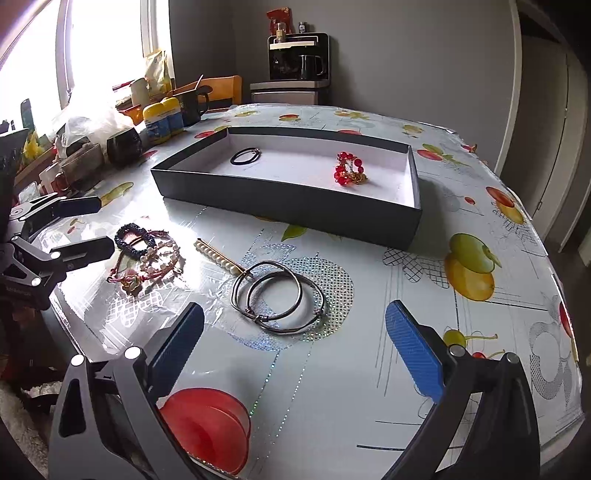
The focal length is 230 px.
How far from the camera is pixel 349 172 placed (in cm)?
24.8

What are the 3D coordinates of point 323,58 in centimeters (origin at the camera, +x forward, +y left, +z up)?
(106.0, -18.7, 113.8)

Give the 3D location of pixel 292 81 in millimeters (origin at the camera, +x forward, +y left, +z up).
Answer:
(992, 3, 862)

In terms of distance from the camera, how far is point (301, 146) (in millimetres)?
316

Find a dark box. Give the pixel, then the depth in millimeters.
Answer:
(288, 203), 187 millimeters

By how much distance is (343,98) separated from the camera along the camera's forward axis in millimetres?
1247

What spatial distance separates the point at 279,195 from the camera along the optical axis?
7.26 inches

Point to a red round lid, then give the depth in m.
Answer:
(207, 424), 0.082 m

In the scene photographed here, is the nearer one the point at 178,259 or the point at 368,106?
the point at 178,259

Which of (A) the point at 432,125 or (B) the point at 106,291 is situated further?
(A) the point at 432,125

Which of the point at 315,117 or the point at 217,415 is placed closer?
the point at 217,415

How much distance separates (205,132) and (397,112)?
1240 millimetres

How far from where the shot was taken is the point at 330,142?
29.7 cm

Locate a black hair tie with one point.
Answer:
[246,156]

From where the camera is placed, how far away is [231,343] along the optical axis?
4.81 inches

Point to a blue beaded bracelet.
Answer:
(138,252)

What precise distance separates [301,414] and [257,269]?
0.344 ft

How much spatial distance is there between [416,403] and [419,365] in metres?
0.047

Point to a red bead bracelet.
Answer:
[349, 171]

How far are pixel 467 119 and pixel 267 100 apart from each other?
1274mm

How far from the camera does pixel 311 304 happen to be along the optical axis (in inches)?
5.57

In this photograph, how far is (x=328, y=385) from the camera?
10.2 centimetres

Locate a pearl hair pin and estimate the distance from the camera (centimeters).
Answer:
[218,255], 17.4 centimeters
